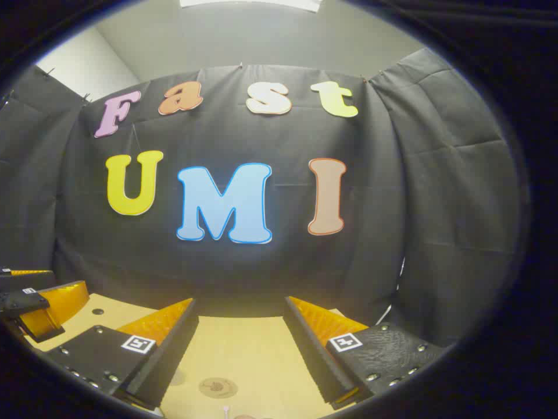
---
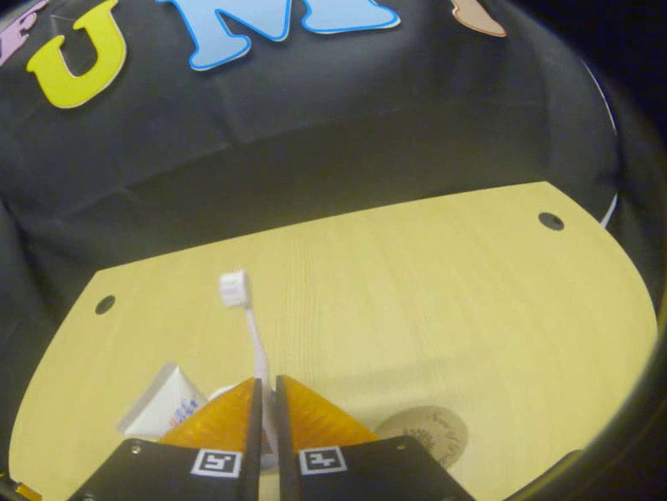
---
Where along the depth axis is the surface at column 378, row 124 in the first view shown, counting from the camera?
0.772 m from the camera.
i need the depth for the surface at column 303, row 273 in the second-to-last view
The depth is 0.674 m.
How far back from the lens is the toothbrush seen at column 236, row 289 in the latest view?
0.144 m from the camera.
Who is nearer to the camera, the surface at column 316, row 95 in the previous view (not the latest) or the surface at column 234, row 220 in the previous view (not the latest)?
The surface at column 234, row 220 in the previous view (not the latest), I think.
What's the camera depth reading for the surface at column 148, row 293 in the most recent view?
Depth: 0.409 m.
